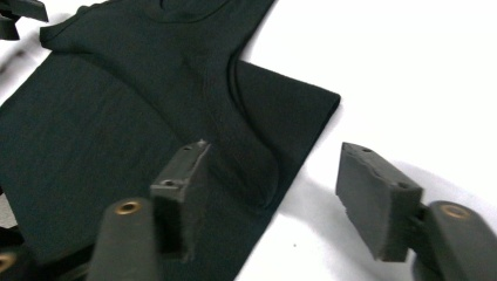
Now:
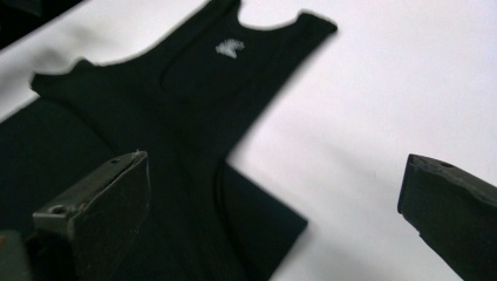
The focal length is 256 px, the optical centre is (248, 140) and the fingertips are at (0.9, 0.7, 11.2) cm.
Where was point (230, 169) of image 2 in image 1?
[244, 63]
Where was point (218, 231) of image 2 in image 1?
[238, 123]
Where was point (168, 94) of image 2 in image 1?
[169, 11]
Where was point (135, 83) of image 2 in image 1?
[135, 10]
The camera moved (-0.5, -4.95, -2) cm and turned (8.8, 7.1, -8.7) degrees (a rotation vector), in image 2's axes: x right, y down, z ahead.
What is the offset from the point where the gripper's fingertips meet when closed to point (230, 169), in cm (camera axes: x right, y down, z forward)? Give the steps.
Match in image 1: (244, 63)
Lens distortion: small
Without the rotation = (244, 63) rotated by (-8.8, -7.1, 8.7) degrees = (221, 102)
Disparity in y = 102 - 169 = -67 px
Pixels from centre = 102 - 140 = -38 px
Depth = (focal length × move down - pixels from centre × move ahead) / disparity = (256 × (-4.95) - (-38) × (-2)) / (-67) = (-1267.2 - 76) / (-67) = -1343.2 / (-67) = 20.0 cm
Right of the camera = (x - centre x) × depth / focal length = (230 - 248) × 20.0 / 256 = -1.4 cm
Down from the camera = (y - centre y) × depth / focal length = (169 - 140) × 20.0 / 256 = 2.3 cm
From the fingertips = (right, down, depth) - fingertips = (-1.4, 2.3, 20.0) - (0.9, 0.7, 11.2) = (-2.3, 1.6, 8.8) cm
Between the fingers? no
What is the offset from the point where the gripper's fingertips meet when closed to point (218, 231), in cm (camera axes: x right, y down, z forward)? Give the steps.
Match in image 1: (238, 123)
Lens distortion: small
Without the rotation = (238, 123) rotated by (-8.8, -7.1, 8.7) degrees = (206, 159)
Disparity in y = 159 - 231 = -72 px
Pixels from centre = 159 - 140 = 19 px
Depth = (focal length × move down - pixels from centre × move ahead) / disparity = (256 × (-4.95) - 19 × (-2)) / (-72) = (-1267.2 - (-38)) / (-72) = -1229.2 / (-72) = 17.1 cm
Right of the camera = (x - centre x) × depth / focal length = (218 - 248) × 17.1 / 256 = -2.0 cm
Down from the camera = (y - centre y) × depth / focal length = (231 - 140) × 17.1 / 256 = 6.1 cm
From the fingertips = (right, down, depth) - fingertips = (-2.0, 6.1, 17.1) - (0.9, 0.7, 11.2) = (-2.9, 5.4, 5.9) cm
Between the fingers? no
